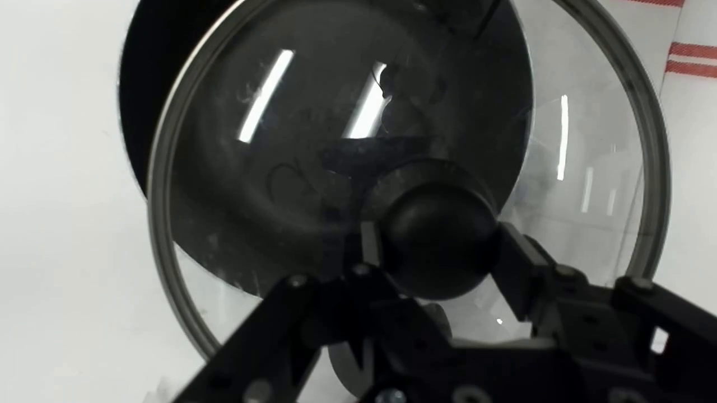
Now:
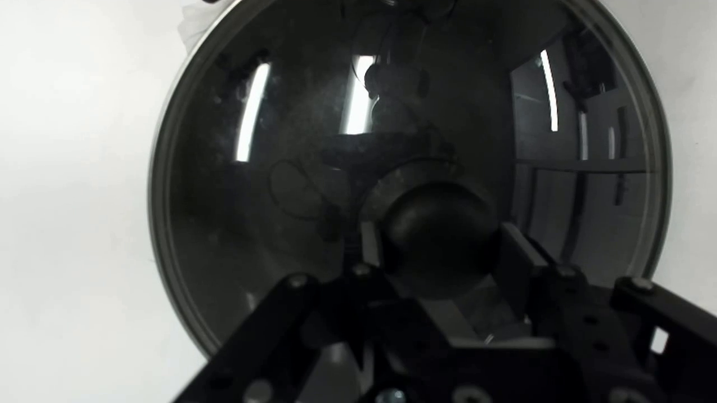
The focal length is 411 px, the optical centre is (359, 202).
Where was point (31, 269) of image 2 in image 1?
out of view
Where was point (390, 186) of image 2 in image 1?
moved
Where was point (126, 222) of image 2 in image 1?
[89, 93]
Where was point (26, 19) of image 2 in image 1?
out of view
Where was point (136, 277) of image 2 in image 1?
[88, 147]
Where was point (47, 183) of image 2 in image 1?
[22, 38]
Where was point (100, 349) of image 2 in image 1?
[40, 205]
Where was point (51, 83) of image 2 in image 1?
out of view
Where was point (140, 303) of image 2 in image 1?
[87, 171]
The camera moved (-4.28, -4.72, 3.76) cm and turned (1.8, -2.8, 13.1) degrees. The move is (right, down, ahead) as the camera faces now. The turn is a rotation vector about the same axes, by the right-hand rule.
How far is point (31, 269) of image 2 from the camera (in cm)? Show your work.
In image 1: out of view, so can't triangulate
Depth by eye ≈ 34.0 cm
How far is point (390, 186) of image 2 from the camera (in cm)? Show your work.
In image 1: it moved, so can't triangulate
Depth by eye ≈ 17.3 cm
